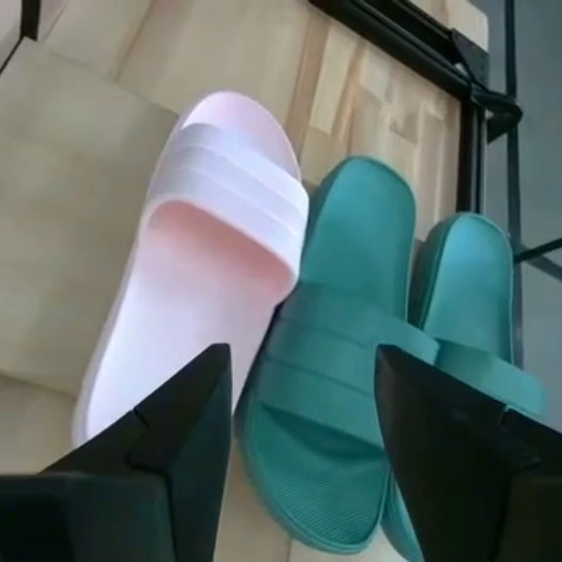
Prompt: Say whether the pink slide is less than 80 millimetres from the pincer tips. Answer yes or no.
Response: no

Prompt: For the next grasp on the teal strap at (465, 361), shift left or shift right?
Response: right

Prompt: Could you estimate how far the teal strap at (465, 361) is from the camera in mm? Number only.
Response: 316

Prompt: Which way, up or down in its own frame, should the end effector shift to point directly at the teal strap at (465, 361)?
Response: down

